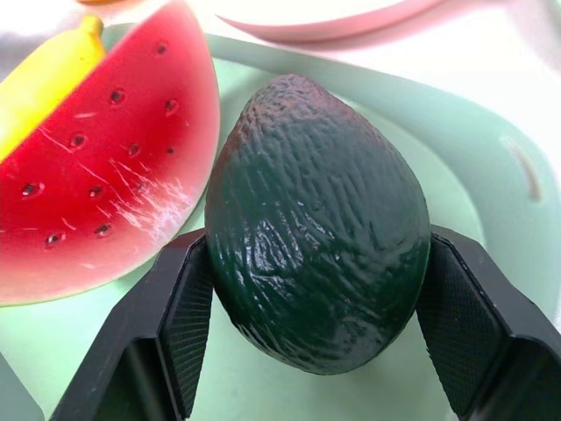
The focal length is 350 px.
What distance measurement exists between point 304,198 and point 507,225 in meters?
0.069

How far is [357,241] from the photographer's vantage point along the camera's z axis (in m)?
0.067

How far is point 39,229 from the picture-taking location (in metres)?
0.101

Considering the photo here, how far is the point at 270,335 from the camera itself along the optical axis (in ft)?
0.234

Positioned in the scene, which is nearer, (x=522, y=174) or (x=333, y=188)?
(x=333, y=188)

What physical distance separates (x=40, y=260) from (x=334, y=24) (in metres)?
0.144

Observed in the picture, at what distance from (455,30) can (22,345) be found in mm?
218

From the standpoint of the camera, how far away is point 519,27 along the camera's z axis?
0.128m

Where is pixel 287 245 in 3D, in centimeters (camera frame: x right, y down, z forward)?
(0.2, 0.7, 6.8)

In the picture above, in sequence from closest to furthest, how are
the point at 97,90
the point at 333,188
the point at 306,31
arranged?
the point at 333,188 → the point at 97,90 → the point at 306,31

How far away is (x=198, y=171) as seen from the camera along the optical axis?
136mm

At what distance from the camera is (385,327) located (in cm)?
7.2

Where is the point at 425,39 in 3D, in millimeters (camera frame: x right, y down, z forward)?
(61, -69, 139)

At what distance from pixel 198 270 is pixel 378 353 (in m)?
0.044

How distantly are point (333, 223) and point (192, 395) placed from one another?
1.84 inches

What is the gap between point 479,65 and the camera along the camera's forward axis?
125 millimetres

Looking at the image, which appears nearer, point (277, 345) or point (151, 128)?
point (277, 345)

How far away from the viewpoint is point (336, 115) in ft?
0.266

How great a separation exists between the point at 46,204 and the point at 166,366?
0.222 ft

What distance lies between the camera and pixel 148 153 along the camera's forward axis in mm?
119

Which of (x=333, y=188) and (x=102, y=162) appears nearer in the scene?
(x=333, y=188)

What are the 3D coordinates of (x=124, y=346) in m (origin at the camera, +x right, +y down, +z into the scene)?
(-0.025, 0.023, 0.057)

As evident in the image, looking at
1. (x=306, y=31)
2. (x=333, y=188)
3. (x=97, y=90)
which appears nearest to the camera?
(x=333, y=188)
